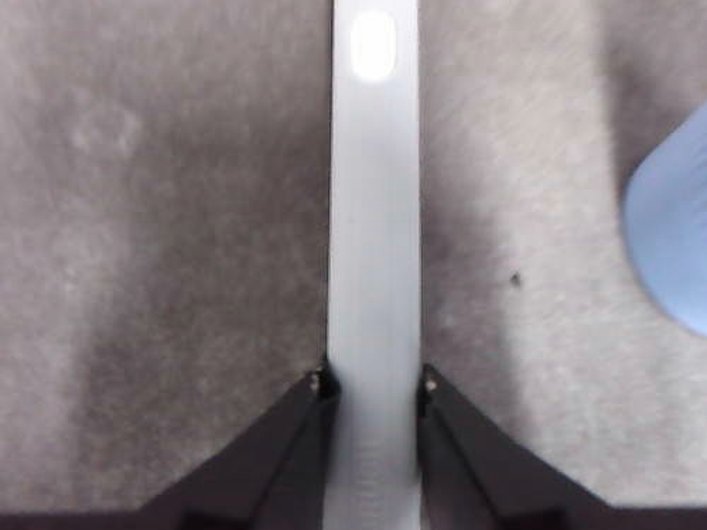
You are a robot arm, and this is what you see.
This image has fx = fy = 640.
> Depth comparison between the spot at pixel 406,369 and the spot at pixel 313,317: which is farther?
The spot at pixel 313,317.
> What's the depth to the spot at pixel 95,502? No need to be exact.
Approx. 124 millimeters.
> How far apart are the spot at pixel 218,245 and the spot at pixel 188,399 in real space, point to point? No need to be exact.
Approx. 34 millimeters.
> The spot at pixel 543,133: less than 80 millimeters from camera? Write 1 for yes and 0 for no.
0
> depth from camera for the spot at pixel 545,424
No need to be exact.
Approx. 148 millimeters.
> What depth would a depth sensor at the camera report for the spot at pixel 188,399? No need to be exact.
Approx. 133 millimeters.
